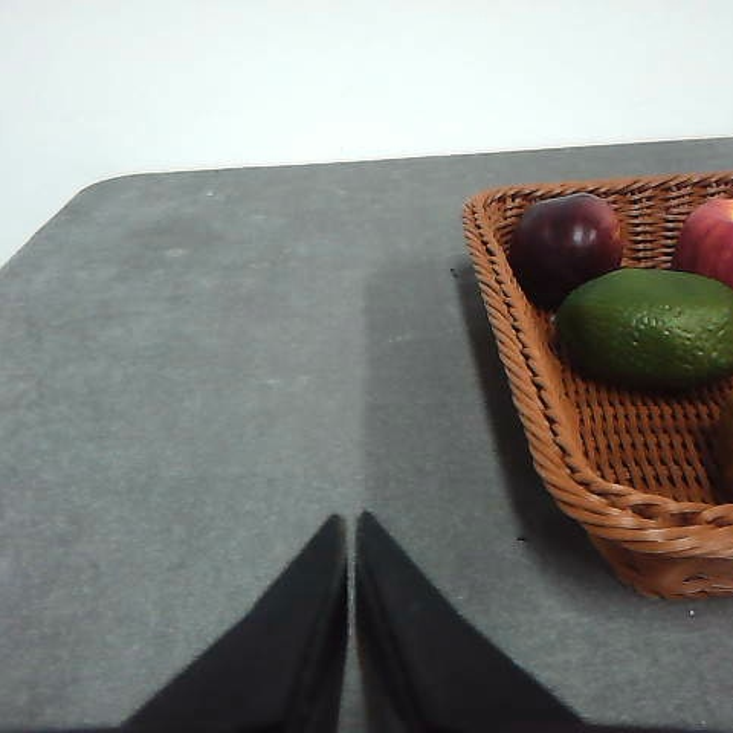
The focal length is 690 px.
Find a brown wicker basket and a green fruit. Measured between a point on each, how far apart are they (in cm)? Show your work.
Brown wicker basket: at (620, 454), depth ≈ 29.4 cm
Green fruit: at (661, 329), depth ≈ 29.9 cm
Offset in the image plane ≈ 5.7 cm
Depth offset = 29.9 - 29.4 = 0.5 cm
Distance = √(offset in the image plane² + depth offset²) = √(5.7² + 0.5²) = 5.7 cm
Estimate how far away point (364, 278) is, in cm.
47.6
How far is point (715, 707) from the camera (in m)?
0.210
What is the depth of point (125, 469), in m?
0.320
